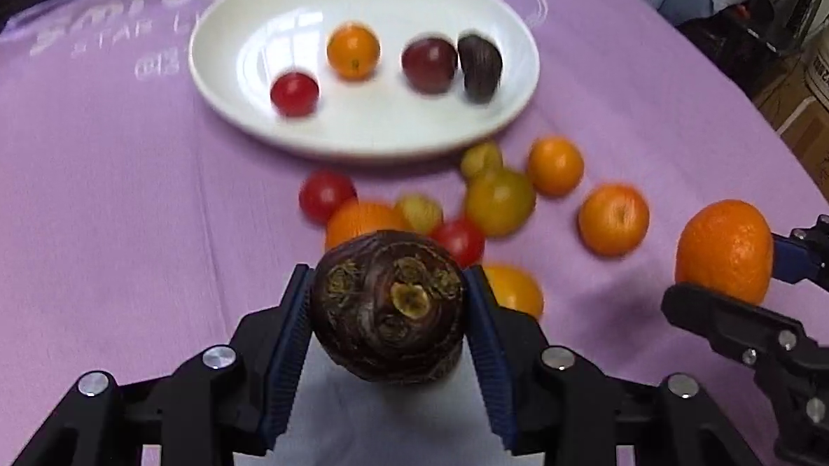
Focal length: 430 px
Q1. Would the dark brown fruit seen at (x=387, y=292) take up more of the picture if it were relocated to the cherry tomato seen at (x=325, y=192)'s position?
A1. No.

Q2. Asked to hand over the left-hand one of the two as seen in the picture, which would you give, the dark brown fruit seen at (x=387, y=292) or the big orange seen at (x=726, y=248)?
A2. The dark brown fruit.

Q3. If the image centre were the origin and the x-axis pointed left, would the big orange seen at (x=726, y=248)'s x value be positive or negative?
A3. Negative.

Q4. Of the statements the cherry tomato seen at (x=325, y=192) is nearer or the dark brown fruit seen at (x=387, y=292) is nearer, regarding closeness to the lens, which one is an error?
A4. The cherry tomato is nearer.

